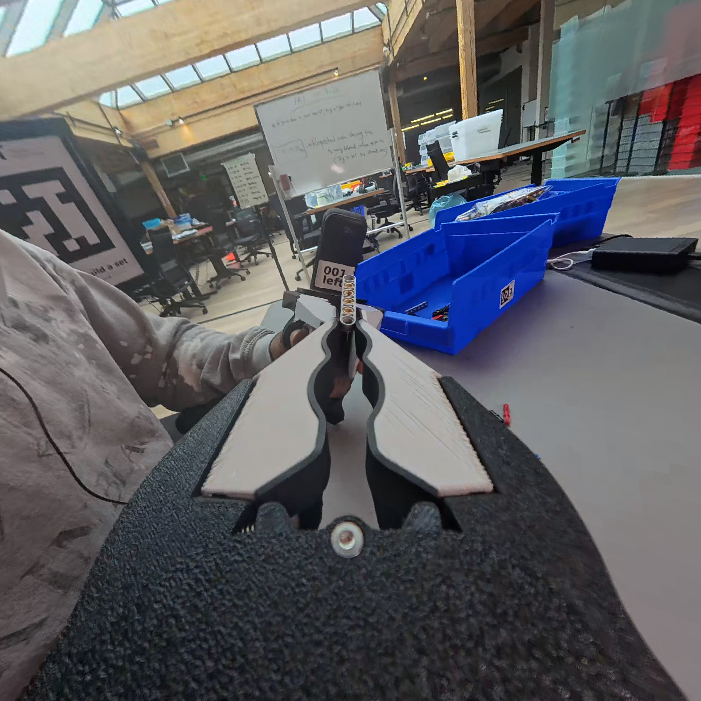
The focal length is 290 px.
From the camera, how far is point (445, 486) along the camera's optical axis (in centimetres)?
6.4

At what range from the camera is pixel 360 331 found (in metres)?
0.123

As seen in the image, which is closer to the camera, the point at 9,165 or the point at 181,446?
the point at 181,446

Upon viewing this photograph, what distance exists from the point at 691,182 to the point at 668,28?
1.747 metres

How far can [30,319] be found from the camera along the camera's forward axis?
0.241 meters

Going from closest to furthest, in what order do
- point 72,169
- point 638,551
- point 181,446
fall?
1. point 181,446
2. point 638,551
3. point 72,169

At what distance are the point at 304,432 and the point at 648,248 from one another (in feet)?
1.986

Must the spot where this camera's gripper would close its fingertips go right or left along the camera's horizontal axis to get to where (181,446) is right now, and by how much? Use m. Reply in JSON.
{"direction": "left", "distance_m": 0.042}

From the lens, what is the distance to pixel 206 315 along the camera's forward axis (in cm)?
344.2

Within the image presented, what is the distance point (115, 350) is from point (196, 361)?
8.5 cm

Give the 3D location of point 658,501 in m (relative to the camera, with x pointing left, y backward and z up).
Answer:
(-0.198, -0.190, -0.098)

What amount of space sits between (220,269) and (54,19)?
147.60 inches

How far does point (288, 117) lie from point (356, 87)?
1.675 feet

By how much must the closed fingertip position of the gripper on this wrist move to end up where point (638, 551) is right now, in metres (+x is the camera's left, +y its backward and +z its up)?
(-0.168, -0.019, -0.132)

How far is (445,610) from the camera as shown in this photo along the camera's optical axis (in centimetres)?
4.4

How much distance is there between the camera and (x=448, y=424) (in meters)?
0.079

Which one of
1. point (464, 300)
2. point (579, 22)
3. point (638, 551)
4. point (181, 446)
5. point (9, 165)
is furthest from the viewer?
point (579, 22)

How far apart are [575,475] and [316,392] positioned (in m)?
0.227

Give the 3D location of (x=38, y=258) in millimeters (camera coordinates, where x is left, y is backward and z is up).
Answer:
(309, -292, 91)

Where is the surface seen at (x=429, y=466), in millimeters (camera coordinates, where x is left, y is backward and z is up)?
(-18, -69, -27)

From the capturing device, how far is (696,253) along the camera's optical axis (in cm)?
41.2

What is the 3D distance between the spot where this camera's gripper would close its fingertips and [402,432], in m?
0.085

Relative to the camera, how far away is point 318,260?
0.307 metres

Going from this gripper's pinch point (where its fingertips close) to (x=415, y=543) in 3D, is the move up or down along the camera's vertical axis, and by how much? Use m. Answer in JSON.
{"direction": "down", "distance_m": 0.048}

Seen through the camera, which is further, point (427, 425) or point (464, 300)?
point (464, 300)

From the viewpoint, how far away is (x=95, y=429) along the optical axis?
0.802 feet

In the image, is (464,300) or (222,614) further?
(464,300)
